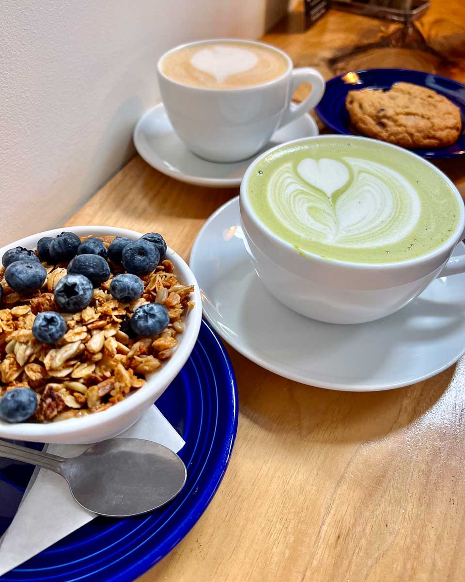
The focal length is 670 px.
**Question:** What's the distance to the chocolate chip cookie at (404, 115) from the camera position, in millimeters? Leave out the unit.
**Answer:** 509

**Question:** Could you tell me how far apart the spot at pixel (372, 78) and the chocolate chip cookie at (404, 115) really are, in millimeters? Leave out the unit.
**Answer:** 87

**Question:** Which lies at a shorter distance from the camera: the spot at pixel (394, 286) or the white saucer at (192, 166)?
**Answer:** spot at pixel (394, 286)

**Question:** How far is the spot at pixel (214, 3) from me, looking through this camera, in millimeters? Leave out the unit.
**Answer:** 573

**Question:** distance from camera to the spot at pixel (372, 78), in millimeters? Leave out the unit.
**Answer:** 578

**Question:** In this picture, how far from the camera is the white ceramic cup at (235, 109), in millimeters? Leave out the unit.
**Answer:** 443

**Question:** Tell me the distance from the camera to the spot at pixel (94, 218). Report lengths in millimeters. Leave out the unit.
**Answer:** 452

